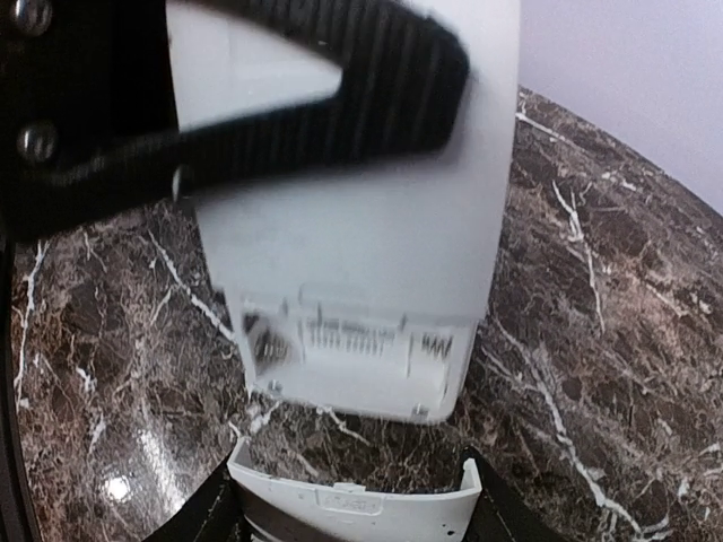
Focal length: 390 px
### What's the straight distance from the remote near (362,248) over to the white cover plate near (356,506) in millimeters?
54 mm.

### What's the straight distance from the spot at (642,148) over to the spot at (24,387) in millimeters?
726 mm.

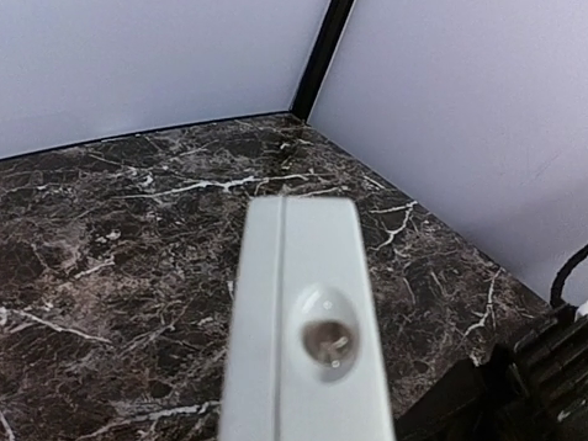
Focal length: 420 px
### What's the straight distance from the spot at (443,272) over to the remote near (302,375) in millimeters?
525 mm.

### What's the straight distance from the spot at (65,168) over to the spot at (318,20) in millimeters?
528 mm.

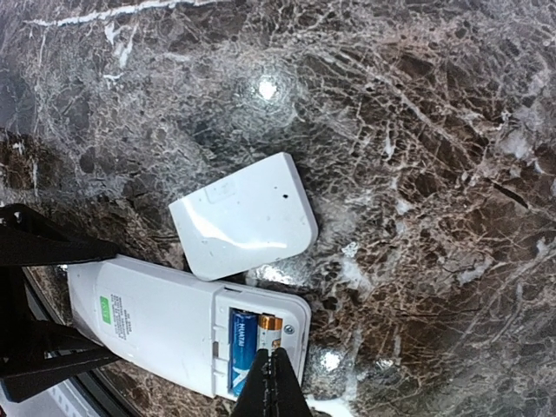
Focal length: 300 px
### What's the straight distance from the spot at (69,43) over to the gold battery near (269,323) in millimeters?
229 mm.

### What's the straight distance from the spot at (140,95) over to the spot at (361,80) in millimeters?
108 mm.

